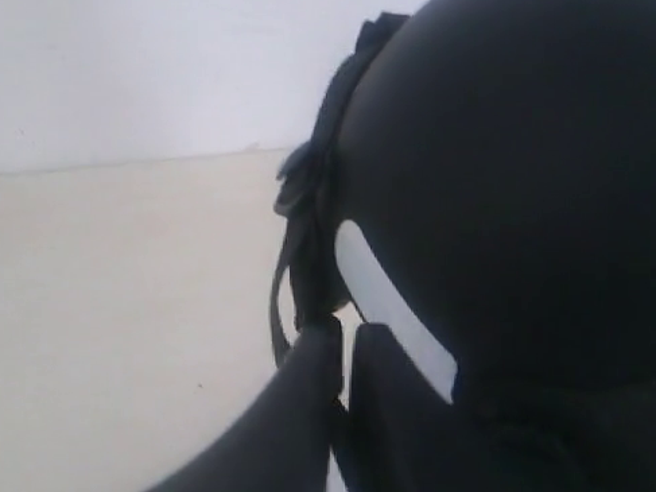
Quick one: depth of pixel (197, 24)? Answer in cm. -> around 60.1 cm
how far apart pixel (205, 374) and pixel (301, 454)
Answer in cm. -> around 45.9 cm
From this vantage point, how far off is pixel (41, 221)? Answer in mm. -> around 605 mm
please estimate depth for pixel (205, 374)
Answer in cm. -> around 51.8 cm
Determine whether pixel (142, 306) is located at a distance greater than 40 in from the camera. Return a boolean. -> false
